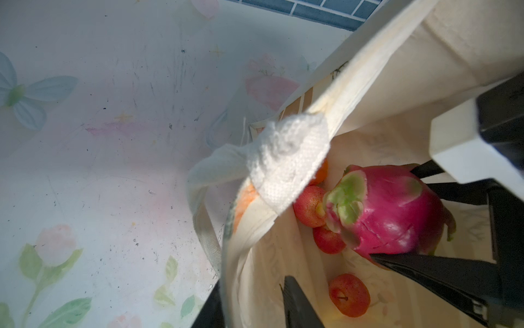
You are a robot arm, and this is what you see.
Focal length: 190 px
1. Compared with the pink dragon fruit at (388, 215), is the bag at (428, 52) down or up in the picture?
up
2. which direction does the bag at (428, 52) have to move sideways to be centered in the pic?
left
3. Which side should the pink dragon fruit at (388, 215) be moved toward, right or left in this photo, to come in line with the gripper?
left
